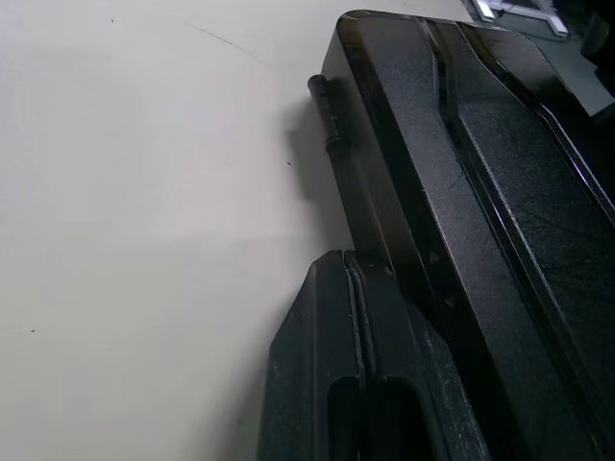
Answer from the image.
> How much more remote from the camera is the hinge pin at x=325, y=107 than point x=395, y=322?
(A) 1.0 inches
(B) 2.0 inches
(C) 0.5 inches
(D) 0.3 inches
(B)
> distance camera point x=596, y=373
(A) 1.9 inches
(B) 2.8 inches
(B)
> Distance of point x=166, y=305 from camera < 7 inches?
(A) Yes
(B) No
(A)
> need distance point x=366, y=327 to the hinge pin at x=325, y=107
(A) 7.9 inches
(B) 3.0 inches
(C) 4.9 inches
(B)
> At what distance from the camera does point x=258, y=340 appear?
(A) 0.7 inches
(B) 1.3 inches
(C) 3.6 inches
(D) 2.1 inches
(C)
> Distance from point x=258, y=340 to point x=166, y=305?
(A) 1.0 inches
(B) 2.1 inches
(A)
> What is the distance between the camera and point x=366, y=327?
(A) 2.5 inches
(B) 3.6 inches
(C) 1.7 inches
(A)
